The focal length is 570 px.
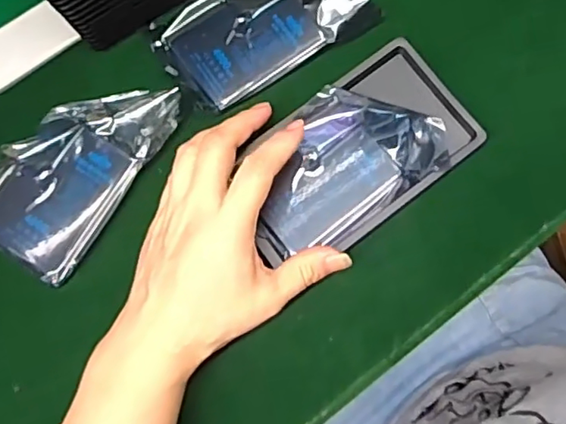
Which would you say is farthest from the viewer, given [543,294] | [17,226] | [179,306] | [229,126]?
[543,294]

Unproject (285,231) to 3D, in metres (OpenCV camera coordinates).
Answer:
(0.002, 0.012, 0.365)

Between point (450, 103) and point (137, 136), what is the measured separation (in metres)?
0.210

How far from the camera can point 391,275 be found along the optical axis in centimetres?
36.6

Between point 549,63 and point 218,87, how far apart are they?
0.227 meters

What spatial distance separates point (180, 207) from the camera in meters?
0.334

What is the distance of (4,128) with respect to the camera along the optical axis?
40.5 cm

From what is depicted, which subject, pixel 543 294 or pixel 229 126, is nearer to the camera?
pixel 229 126

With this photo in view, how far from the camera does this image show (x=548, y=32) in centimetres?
37.1

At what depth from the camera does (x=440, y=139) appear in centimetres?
36.0

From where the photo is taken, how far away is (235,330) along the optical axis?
33.0 cm

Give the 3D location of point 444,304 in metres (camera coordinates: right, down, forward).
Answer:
(0.101, 0.058, 0.353)

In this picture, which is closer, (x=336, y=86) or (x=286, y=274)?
(x=286, y=274)

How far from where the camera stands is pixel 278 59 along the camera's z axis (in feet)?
1.272

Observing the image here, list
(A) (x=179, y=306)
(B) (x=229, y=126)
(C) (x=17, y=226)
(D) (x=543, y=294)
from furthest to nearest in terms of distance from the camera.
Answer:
(D) (x=543, y=294) > (C) (x=17, y=226) > (B) (x=229, y=126) > (A) (x=179, y=306)

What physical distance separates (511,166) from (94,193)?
0.894 feet

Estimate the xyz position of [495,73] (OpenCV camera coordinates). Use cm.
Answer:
(14.4, -9.3, 36.8)

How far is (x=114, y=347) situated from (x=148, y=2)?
224 mm

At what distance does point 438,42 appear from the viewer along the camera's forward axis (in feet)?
1.238

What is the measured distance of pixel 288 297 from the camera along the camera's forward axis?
331 millimetres

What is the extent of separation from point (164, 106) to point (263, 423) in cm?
21.2

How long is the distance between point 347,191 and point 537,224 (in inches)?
4.88
